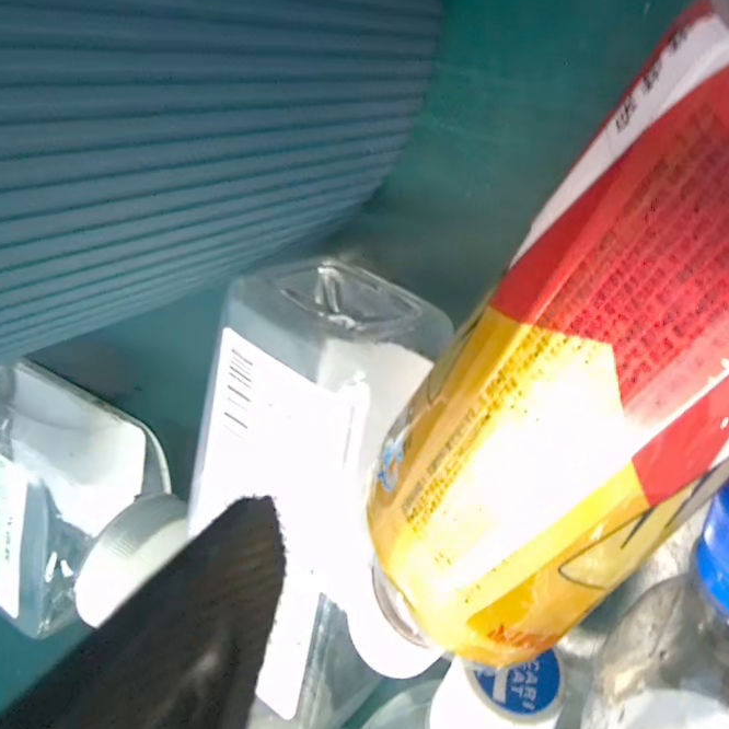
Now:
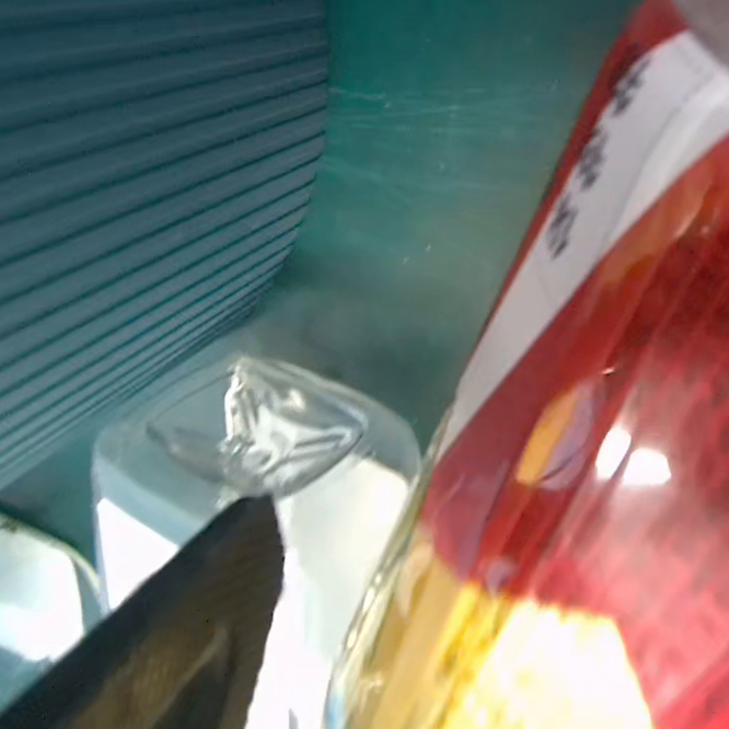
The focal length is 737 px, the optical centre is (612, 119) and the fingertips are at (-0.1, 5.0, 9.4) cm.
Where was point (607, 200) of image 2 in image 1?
[655, 99]
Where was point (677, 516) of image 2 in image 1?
[661, 278]
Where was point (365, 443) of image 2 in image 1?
[413, 324]
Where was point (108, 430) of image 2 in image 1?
[240, 279]
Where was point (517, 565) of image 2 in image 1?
[558, 311]
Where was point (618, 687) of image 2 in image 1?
[606, 389]
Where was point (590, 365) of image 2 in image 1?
[628, 190]
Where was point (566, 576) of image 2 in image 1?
[588, 317]
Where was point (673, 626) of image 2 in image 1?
[647, 347]
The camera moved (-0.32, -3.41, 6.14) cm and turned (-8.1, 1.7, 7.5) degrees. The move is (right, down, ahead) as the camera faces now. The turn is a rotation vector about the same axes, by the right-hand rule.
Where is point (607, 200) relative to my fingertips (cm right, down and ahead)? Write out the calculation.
In image 1: (655, 99)
Lens distortion: small
Corrected for the turn = (655, 99) rotated by (8.1, -1.7, -7.5) degrees = (624, -10)
Parallax in y = -10 − 200 = -210 px
Pixels from centre = -10 − 119 = -129 px
Depth = (focal length × move down − pixels from centre × move ahead) ÷ parallax = (737 × (-3.41) − (-129) × 6.14) ÷ (-210) = (-2513.17 − (-792.06)) ÷ (-210) = -1721.11 ÷ (-210) = 8.2 cm
Right of the camera = (x − centre x) × depth ÷ focal length = (607 − 612) × 8.2 ÷ 737 = -0.1 cm
Down from the camera = (y − centre y) × depth ÷ focal length = (200 − 119) × 8.2 ÷ 737 = 0.9 cm
From the fingertips = (right, down, depth) − fingertips = (-0.1, 0.9, 8.2) − (-0.1, 5.0, 9.4) = (0.0, -4.1, -1.2) cm
Would the fingertips close on that exact spot? no
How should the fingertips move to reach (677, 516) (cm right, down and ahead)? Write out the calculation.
In image 1: (661, 278)
Lens distortion: small
Corrected for the turn = (661, 278) rotated by (8.1, -1.7, -7.5) degrees = (652, 165)
Parallax in y = 165 − 516 = -351 px
Pixels from centre = 165 − 119 = 46 px
Depth = (focal length × move down − pixels from centre × move ahead) ÷ parallax = (737 × (-3.41) − 46 × 6.14) ÷ (-351) = (-2513.17 − 282.44) ÷ (-351) = -2795.61 ÷ (-351) = 8.0 cm
Right of the camera ≈ 0.7 cm
Down from the camera ≈ 4.0 cm
From the fingertips = (right, down, depth) − fingertips = (0.7, 4.0, 8.0) − (-0.1, 5.0, 9.4) = (0.8, -1.0, -1.4) cm
Would the fingertips close on that exact spot? maybe
